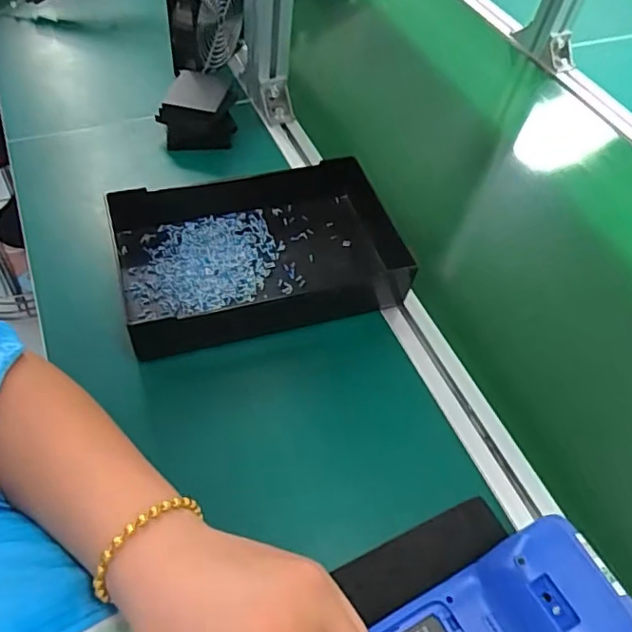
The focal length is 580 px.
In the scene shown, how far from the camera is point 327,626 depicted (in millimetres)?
241

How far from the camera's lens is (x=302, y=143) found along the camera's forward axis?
735 mm

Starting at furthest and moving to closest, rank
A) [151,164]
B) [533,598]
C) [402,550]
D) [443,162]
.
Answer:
1. [443,162]
2. [151,164]
3. [402,550]
4. [533,598]

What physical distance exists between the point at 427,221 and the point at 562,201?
244 millimetres

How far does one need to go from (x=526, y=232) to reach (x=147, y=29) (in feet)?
2.408

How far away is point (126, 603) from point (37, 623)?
1.73 inches

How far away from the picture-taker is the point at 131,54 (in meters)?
0.769

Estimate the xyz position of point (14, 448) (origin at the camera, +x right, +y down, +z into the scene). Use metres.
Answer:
(-0.165, 0.072, 0.308)

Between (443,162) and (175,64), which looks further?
(443,162)

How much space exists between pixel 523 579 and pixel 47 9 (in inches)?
35.11

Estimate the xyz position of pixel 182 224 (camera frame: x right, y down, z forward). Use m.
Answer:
(-0.134, -0.092, 0.570)

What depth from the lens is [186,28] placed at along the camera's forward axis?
2.321 feet

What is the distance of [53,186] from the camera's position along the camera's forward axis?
0.634 meters

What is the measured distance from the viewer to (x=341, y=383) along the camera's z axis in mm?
505

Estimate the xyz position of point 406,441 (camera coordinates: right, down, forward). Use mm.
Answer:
(74, 104, 487)

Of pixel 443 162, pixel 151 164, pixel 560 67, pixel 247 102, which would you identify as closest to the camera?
pixel 151 164

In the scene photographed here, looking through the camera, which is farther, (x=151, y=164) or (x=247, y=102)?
(x=247, y=102)

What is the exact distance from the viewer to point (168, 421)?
47.4 centimetres

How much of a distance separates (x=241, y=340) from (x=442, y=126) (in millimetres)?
636

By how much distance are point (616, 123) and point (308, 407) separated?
0.615 m

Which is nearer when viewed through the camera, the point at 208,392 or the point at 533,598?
the point at 533,598

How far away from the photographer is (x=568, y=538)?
375mm

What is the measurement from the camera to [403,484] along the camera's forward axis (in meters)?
0.466
